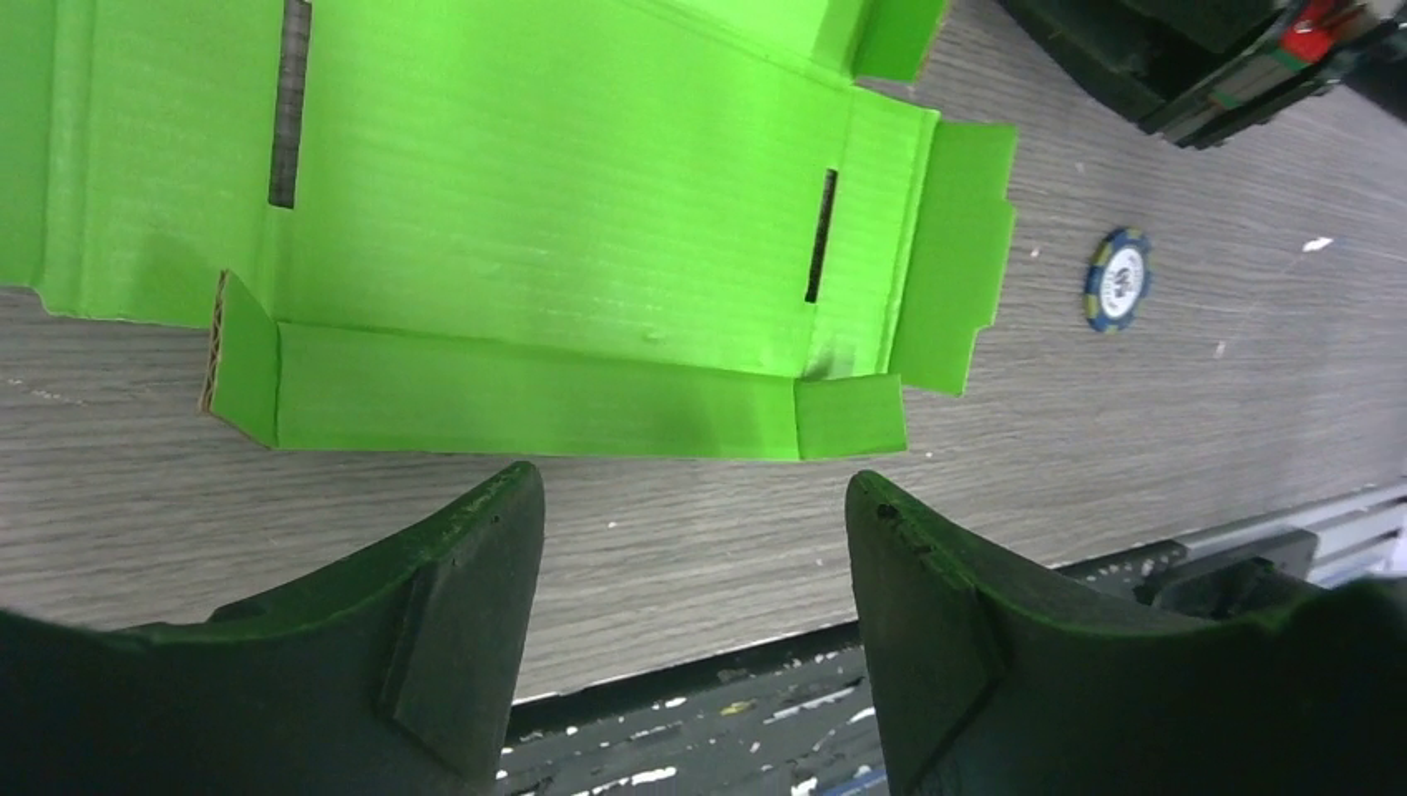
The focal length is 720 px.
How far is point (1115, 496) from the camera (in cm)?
31.6
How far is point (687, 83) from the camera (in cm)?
16.1
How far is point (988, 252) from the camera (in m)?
0.193
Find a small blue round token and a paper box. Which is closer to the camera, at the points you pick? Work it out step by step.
Small blue round token: pixel (1120, 266), depth ≈ 26.6 cm
Paper box: pixel (632, 247), depth ≈ 16.5 cm
Depths: 16.5 < 26.6
Answer: paper box
